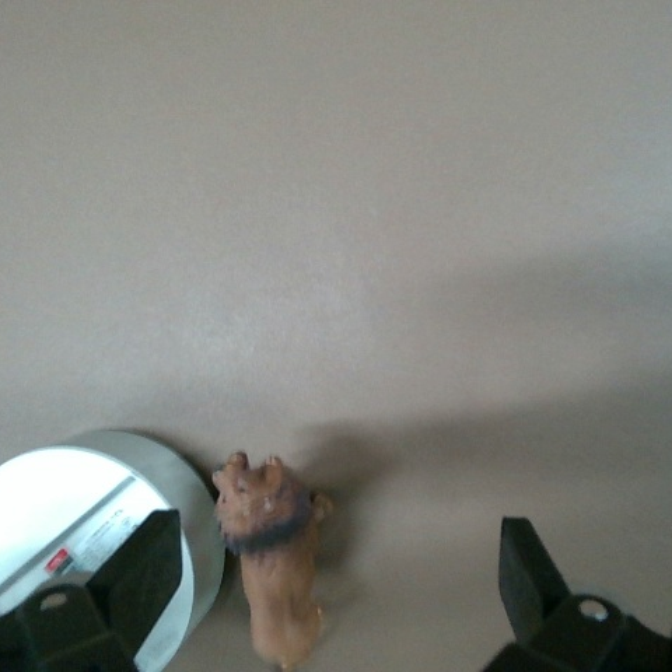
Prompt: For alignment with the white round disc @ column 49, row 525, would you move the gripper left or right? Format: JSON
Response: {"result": "left"}

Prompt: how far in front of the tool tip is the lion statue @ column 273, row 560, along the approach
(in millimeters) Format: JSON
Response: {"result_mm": 38}

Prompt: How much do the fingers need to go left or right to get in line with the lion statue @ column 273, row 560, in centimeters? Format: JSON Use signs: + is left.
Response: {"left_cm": 2.8}

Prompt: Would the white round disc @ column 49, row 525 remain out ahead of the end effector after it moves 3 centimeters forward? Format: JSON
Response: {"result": true}

